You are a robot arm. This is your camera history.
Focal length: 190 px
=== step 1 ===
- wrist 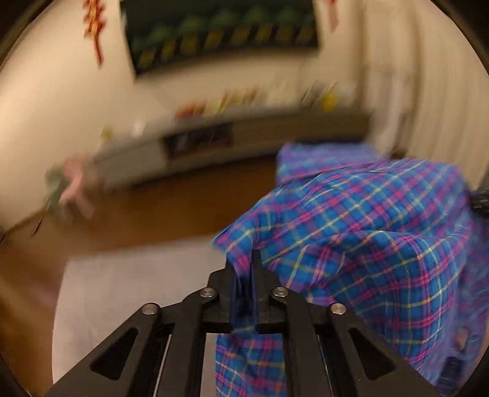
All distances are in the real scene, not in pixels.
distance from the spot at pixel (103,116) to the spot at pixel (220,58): 1.031 m
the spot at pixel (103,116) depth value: 1.075 m
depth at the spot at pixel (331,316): 0.062 m
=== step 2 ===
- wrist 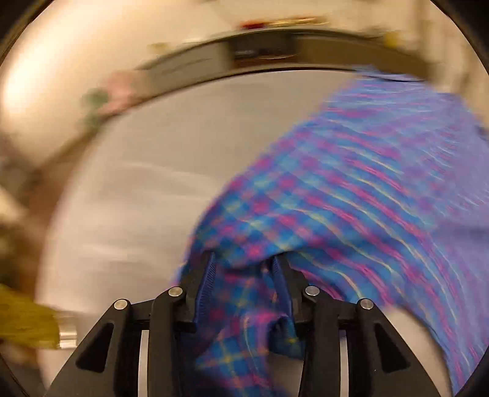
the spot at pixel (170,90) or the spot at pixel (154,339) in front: the spot at pixel (154,339)
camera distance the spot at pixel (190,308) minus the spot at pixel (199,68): -0.904 m
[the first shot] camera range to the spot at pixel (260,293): 0.083 m
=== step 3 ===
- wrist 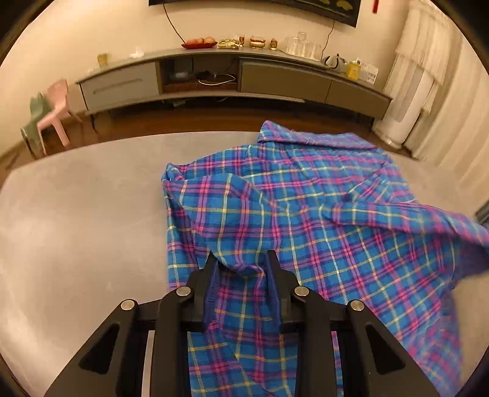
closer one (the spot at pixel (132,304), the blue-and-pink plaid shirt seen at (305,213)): the spot at pixel (132,304)
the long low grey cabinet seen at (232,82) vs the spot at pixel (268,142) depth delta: 0.772 m
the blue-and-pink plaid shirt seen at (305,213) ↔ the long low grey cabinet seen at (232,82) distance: 1.148 m
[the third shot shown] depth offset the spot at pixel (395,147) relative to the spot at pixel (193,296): 1.084 m
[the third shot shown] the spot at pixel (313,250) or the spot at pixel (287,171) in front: the spot at pixel (313,250)
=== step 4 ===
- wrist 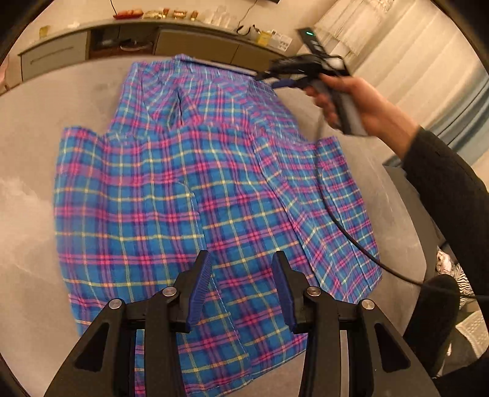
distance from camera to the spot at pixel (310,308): 0.066 m
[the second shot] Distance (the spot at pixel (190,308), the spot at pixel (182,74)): 1.406 m
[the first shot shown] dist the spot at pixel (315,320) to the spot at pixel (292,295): 0.017 m
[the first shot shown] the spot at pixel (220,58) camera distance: 1.022 m
